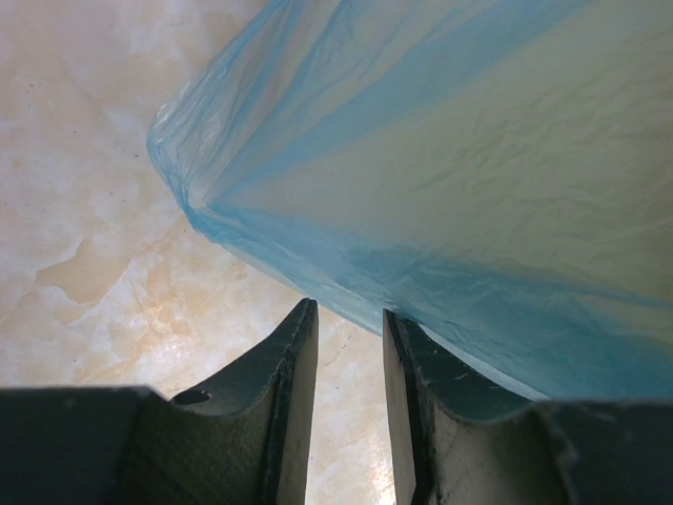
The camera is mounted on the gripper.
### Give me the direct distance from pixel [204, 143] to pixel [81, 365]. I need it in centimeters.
13.3 centimeters

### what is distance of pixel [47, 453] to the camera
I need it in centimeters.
3.1 centimeters

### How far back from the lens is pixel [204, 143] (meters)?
0.249 meters

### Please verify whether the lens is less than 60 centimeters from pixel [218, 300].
yes

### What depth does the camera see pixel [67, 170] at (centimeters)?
22.4 centimeters

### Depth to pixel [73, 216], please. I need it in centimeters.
22.7 centimeters

